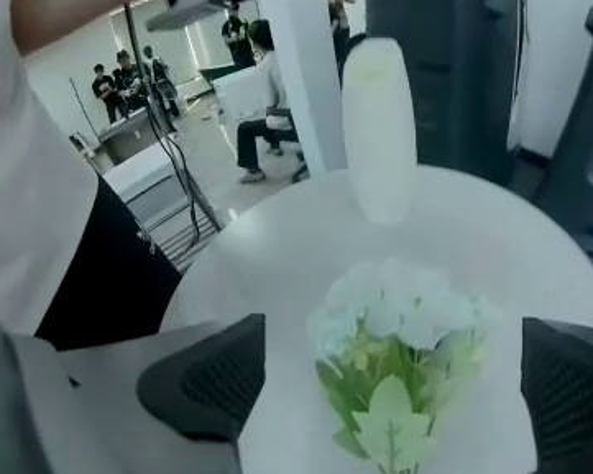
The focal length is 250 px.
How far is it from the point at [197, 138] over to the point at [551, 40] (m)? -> 3.77
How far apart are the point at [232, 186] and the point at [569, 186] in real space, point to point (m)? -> 2.36
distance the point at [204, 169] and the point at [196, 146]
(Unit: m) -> 0.69
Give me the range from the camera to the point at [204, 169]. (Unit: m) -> 2.69
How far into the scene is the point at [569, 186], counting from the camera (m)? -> 0.42
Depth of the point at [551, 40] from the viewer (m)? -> 0.52
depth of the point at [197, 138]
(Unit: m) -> 3.31
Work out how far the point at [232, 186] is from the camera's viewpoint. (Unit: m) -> 2.32
